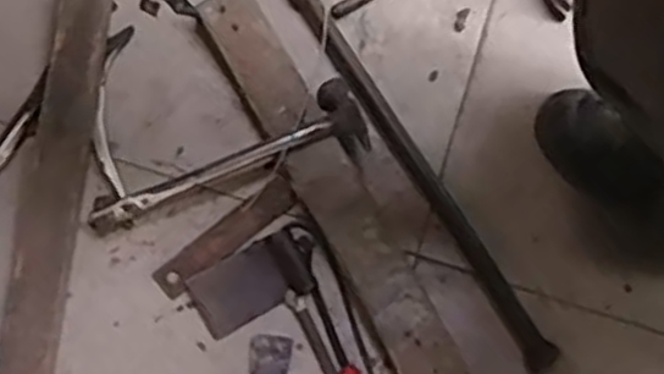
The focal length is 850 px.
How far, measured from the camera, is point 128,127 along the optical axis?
81.4 centimetres

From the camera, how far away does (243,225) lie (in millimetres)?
781

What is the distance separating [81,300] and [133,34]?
263 mm

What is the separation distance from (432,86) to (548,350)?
27.0 centimetres

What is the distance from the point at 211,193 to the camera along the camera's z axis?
805mm

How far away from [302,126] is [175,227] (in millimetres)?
153

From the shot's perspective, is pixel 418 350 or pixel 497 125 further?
pixel 497 125

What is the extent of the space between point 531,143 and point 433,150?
9.7 cm

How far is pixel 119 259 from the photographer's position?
30.92 inches

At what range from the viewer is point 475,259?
78.7cm

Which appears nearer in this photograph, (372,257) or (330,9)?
(372,257)

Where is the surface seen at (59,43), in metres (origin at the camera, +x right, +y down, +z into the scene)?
(-0.254, -0.134, 0.783)

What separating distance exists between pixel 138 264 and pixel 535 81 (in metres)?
0.422

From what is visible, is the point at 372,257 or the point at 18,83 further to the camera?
the point at 18,83

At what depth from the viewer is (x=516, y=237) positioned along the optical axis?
0.800 metres

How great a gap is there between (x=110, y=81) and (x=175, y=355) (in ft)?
0.884

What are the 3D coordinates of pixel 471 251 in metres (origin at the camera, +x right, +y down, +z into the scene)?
(0.130, 0.060, 0.789)

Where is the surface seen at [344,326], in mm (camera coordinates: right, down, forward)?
(12, 129, 784)

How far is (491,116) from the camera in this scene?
32.52 inches

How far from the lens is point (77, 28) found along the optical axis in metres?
0.789

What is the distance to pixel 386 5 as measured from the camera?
0.846 m
